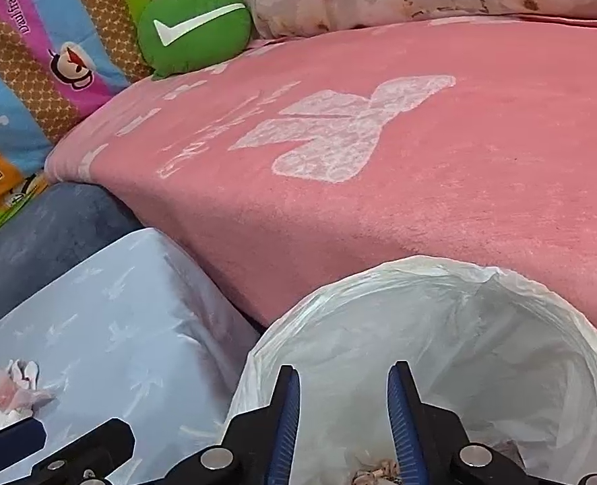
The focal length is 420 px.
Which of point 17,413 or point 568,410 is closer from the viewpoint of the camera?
point 568,410

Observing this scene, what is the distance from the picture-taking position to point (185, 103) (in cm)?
82.1

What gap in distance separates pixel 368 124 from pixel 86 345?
1.285ft

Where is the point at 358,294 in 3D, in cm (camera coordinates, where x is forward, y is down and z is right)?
(30.9, 3.9, 4.4)

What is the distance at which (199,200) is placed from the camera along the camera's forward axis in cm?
49.2

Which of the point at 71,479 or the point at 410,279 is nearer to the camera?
the point at 71,479

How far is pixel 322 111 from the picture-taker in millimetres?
530

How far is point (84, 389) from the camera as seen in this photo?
0.340 meters

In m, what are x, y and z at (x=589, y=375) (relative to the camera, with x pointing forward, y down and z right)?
(0.202, 0.080, 0.179)

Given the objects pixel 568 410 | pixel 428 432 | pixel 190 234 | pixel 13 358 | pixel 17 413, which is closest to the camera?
pixel 428 432

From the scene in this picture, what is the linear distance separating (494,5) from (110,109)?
0.992m

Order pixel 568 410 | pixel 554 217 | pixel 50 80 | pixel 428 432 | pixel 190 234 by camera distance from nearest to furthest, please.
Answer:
pixel 428 432
pixel 568 410
pixel 554 217
pixel 190 234
pixel 50 80

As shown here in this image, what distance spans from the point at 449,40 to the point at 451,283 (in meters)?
0.540

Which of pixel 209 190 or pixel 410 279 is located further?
pixel 209 190

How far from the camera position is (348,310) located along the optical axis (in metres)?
0.313

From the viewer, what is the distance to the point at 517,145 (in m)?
0.344

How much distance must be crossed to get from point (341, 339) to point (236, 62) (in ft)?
2.869

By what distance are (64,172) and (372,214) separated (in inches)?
35.15

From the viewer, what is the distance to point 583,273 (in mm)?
223

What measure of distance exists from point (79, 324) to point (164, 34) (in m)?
0.993

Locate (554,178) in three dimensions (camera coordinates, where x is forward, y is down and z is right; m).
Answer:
(0.292, -0.057, 0.206)

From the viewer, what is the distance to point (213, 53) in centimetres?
112.3

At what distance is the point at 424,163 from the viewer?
1.196 feet
